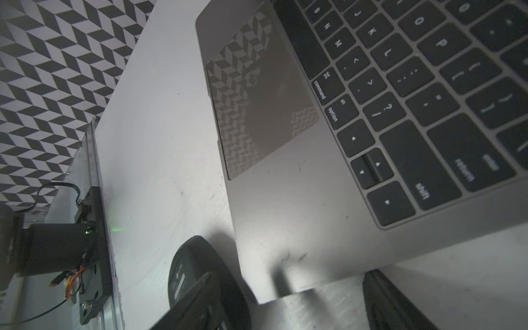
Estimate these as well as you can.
Question: The laptop near (369, 99), left of the hand or right of it?
Answer: Right.

Question: How far does the laptop near (369, 99) lie from the point of view of this shot in mm? No need to be exact.
Answer: Around 103 mm.

Question: For the hand to aim right at the laptop near (369, 99), up or down according to its camera?
Answer: Up.

